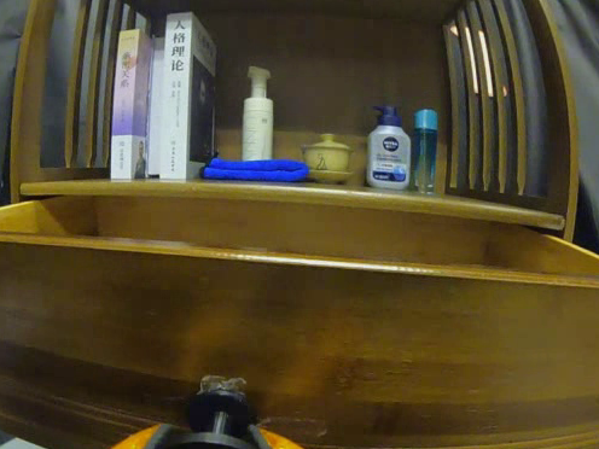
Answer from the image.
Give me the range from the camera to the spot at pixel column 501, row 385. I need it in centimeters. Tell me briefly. Around 14.9 centimetres.
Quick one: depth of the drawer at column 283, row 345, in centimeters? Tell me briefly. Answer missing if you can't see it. About 14.1 centimetres from the camera.
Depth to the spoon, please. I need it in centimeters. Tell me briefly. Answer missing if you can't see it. missing
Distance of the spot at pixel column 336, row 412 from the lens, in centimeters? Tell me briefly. About 14.6 centimetres.
